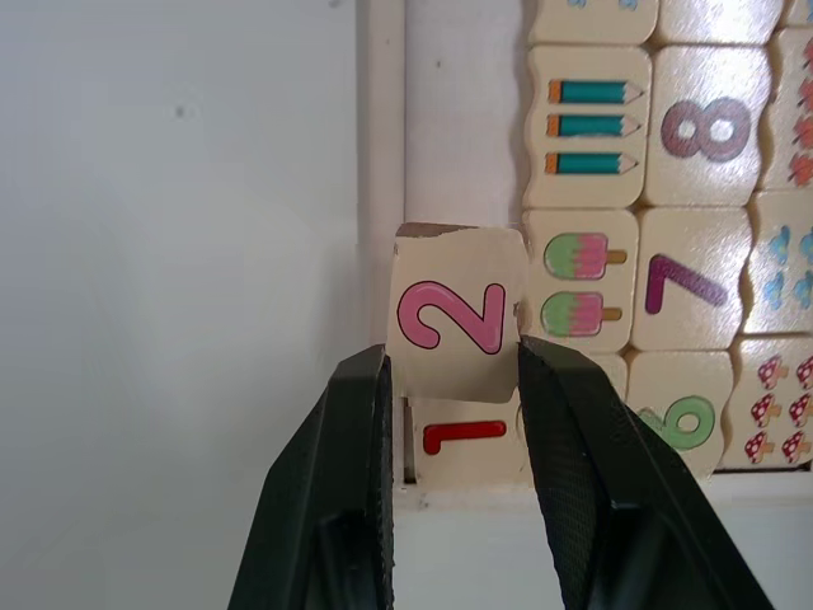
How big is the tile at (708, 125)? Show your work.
Actual size ~ 3.5 cm
Opposite edges: (702, 205), (714, 48)
Size in pixels = sqrt((714 - 702)**2 + (205 - 48)**2) = 157 px
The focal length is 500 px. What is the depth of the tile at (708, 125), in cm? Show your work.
Depth = focal length * actual size / size in pixels = 500 * 3.5 / 157 = 11.1 cm
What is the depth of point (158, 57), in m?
0.110
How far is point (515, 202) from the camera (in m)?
0.118
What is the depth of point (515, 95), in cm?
11.3
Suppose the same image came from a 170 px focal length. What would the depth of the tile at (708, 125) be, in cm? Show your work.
Depth = focal length * actual size / size in pixels = 170 * 3.5 / 157 = 3.8 cm
